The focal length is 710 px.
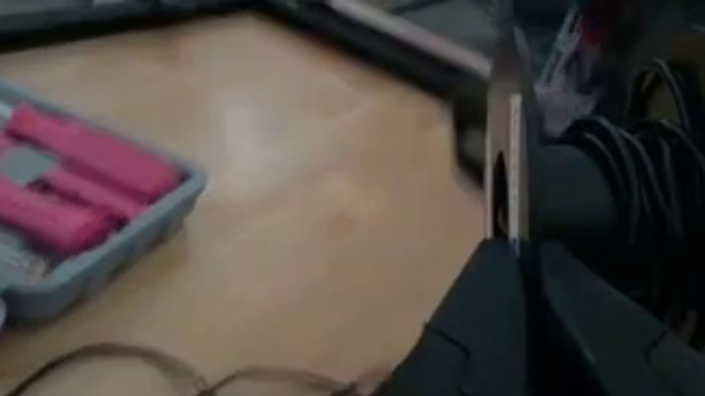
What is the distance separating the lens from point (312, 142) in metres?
0.50

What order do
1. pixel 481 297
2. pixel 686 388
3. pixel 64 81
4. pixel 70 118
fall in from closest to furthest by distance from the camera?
pixel 686 388
pixel 481 297
pixel 70 118
pixel 64 81

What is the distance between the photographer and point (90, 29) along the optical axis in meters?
0.54

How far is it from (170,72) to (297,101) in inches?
3.63

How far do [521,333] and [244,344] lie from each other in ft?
0.84

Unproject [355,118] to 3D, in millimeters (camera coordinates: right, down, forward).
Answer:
(4, -62, 555)

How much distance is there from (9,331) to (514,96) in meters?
0.24

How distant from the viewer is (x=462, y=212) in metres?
0.47

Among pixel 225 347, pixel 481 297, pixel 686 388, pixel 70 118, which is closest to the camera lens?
pixel 686 388

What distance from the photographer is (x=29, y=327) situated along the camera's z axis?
0.30 metres

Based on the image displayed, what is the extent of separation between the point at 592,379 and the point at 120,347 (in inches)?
10.30

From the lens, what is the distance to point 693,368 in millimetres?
63

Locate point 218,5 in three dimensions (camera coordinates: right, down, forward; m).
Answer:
(-0.120, -0.177, 0.661)

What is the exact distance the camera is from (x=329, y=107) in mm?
559

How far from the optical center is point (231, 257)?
0.37 metres

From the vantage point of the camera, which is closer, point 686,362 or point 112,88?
point 686,362

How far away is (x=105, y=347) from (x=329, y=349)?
92 millimetres

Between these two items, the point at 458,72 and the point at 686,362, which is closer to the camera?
the point at 686,362

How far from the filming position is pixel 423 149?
0.54m

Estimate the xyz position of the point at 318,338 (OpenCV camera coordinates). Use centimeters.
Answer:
(-1.4, 6.3, 33.2)

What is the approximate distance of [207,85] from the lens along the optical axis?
53.2 cm

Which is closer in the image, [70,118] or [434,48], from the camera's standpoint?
[70,118]

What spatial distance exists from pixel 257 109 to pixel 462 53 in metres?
0.31
